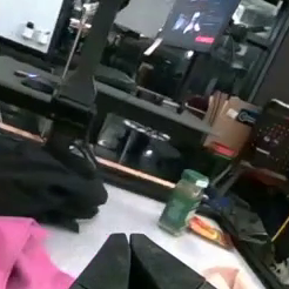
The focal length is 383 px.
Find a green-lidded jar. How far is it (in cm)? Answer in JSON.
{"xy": [185, 201], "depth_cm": 62.0}
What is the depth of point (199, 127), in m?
1.159
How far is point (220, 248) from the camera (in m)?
0.674
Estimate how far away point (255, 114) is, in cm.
213.1
